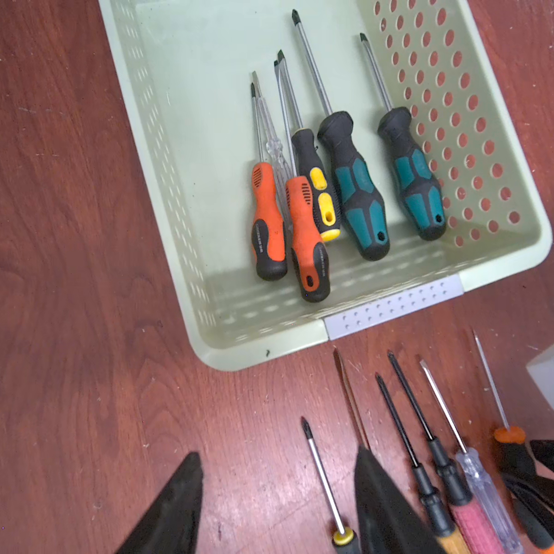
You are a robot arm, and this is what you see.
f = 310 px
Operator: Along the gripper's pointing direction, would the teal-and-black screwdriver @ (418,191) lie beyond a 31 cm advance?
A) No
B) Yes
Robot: A
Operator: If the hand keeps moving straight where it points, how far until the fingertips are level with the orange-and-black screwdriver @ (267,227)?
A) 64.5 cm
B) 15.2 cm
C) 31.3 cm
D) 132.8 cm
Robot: B
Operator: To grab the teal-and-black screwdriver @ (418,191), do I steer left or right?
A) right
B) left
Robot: A
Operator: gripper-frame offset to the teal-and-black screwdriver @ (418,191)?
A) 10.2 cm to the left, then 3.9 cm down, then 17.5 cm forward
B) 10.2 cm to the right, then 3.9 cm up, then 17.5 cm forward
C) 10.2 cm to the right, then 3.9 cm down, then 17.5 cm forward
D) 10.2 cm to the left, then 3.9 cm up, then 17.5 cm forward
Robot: B
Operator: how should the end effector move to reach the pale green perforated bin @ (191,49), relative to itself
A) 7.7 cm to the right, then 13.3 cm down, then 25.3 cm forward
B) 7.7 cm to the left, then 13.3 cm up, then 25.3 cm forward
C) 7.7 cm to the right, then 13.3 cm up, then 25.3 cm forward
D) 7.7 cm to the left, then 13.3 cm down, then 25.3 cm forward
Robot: B
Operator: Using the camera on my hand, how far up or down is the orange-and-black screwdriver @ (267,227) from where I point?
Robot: 1.9 cm up.
